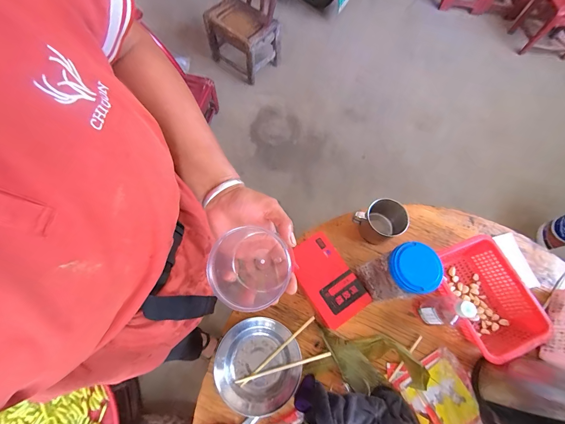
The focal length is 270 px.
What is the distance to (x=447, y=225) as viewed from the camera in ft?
2.49

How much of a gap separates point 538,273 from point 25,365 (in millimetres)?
1020

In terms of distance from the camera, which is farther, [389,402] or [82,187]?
[389,402]

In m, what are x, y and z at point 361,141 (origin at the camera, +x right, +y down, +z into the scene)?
(0.493, -0.443, 1.656)

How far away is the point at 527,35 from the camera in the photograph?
1960mm

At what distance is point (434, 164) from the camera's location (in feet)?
4.99

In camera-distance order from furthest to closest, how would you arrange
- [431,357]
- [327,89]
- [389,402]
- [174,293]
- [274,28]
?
[327,89], [274,28], [431,357], [389,402], [174,293]

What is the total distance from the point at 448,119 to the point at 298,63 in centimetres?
108.7

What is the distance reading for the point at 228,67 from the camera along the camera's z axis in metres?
1.68

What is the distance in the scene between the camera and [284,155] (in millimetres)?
1601

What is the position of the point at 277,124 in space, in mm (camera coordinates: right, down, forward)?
(-29, -540, 1636)

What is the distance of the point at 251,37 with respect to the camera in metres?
1.49

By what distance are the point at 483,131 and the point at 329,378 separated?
1.65 m

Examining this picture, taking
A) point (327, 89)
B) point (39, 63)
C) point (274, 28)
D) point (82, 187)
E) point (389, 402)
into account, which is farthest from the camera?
point (327, 89)

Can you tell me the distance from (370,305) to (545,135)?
5.037ft

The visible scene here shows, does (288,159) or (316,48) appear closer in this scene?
(288,159)

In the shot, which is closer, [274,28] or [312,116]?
[274,28]

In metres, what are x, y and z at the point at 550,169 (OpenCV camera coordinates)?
(1.415, -0.227, 1.402)

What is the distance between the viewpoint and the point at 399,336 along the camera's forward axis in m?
0.65

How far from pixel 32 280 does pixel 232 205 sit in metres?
0.19

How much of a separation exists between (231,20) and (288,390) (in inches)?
70.27

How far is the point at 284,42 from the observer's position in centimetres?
193.7

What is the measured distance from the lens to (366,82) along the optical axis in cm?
189.8
